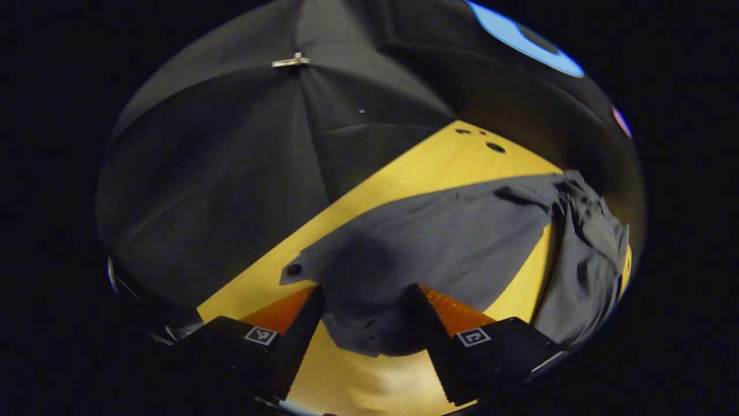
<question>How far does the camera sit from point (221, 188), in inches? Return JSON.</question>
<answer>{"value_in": 14.6}</answer>
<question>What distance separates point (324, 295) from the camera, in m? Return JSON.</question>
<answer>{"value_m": 0.145}</answer>
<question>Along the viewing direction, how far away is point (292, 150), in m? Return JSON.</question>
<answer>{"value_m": 0.467}</answer>
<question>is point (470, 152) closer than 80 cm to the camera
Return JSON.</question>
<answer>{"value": true}</answer>
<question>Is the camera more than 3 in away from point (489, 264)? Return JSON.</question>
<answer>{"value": true}</answer>
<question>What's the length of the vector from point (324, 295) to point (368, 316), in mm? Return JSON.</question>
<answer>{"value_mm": 44}</answer>
